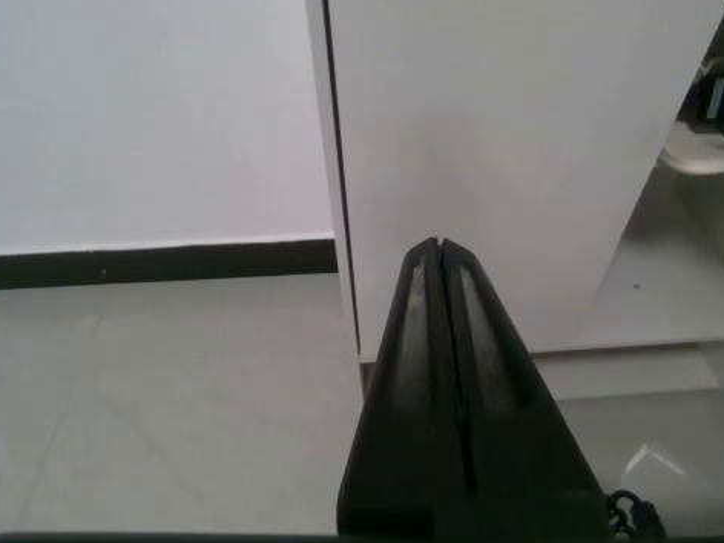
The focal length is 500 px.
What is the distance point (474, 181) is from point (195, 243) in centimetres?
45.3

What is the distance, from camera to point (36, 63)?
51.4 centimetres

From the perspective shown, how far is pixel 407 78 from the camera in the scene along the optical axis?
279mm

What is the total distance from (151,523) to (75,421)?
16.6 centimetres

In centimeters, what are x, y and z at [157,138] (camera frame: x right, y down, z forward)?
(-22.8, -14.8, 57.3)

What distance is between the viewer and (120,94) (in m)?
0.537

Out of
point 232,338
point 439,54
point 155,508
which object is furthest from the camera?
point 232,338

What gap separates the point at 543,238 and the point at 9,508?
60.6 centimetres

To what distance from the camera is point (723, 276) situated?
1.735 feet

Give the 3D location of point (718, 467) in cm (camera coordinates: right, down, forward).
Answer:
(40.5, 22.3, 53.4)

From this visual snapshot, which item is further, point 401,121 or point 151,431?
point 151,431

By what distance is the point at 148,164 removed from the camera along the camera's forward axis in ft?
1.955

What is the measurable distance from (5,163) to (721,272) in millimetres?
820

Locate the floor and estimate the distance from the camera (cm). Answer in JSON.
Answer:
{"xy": [111, 410], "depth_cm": 60.7}

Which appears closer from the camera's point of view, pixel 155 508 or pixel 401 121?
pixel 401 121

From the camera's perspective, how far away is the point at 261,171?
603mm

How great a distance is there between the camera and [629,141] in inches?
12.28

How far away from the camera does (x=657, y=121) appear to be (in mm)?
302
